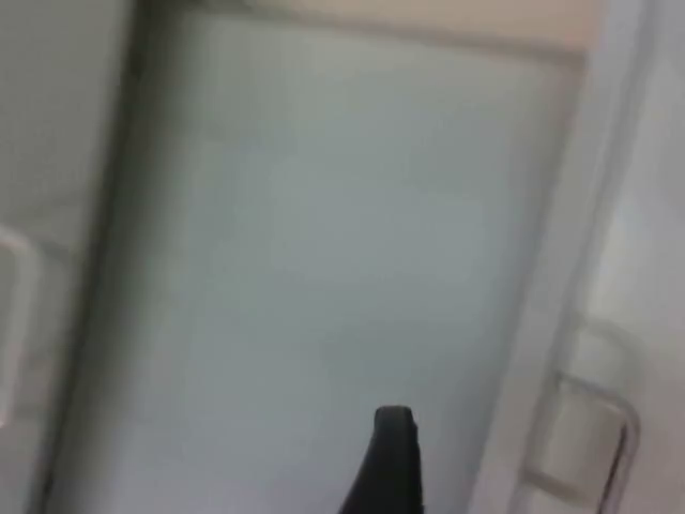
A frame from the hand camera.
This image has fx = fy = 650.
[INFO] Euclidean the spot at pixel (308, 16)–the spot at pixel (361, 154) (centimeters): 8.0
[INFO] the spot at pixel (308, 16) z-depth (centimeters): 33.4
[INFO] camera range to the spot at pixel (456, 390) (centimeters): 28.2
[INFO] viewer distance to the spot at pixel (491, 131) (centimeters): 28.1
